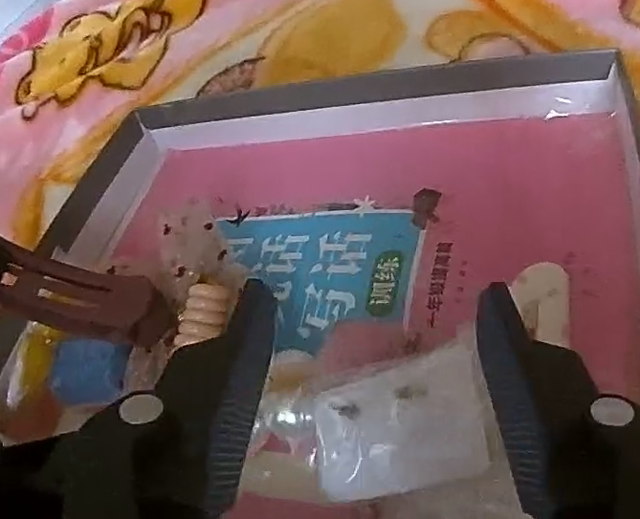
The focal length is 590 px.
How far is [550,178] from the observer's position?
0.258 meters

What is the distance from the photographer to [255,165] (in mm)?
344

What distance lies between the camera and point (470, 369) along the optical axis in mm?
163

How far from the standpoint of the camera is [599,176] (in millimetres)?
248

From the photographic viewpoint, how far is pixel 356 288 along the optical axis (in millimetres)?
258

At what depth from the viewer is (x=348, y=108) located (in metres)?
0.320

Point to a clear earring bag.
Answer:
(400, 424)

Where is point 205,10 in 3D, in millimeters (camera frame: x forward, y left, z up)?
(540, 119, 242)

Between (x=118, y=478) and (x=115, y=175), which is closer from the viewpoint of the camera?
(x=118, y=478)

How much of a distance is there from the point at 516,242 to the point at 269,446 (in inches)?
5.29

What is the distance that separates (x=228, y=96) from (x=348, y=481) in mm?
241

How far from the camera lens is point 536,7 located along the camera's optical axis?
13.54 inches

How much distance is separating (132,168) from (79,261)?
0.075 meters

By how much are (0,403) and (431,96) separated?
11.11 inches

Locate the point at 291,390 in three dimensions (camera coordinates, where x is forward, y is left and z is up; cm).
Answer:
(21.3, 1.1, -4.8)

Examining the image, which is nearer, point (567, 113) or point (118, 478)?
point (118, 478)

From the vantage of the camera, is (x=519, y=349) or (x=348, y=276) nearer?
(x=519, y=349)

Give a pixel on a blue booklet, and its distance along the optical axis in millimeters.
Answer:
(342, 270), 267 millimeters

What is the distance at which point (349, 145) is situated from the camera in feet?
1.064
